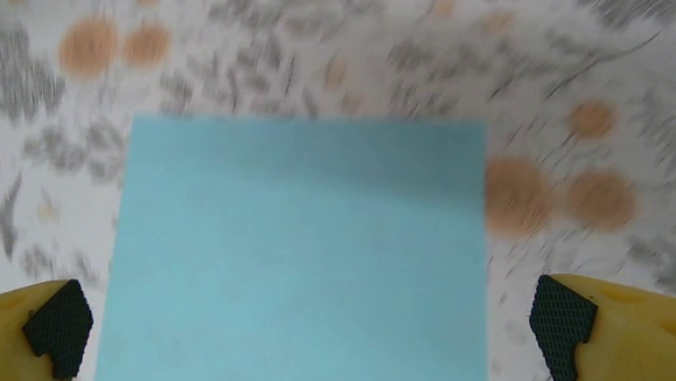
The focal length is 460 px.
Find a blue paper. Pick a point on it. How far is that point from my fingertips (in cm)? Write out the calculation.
Where the fingertips would meet: pixel (311, 298), depth: about 9.3 cm
Blue paper: pixel (298, 260), depth: about 23.3 cm
Ahead = object depth - fingertip depth = 23.3 - 9.3 = 14.0 cm
Right of the fingertips: about -0.5 cm
Down from the fingertips: about 3.3 cm
Straight-line distance = sqrt(ahead^2 + right^2 + down^2) = sqrt(14.0^2 + (-0.5)^2 + 3.3^2) = 14.4 cm
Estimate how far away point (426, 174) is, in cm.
23.0
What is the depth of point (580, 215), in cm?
21.1
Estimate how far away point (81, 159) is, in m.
0.272
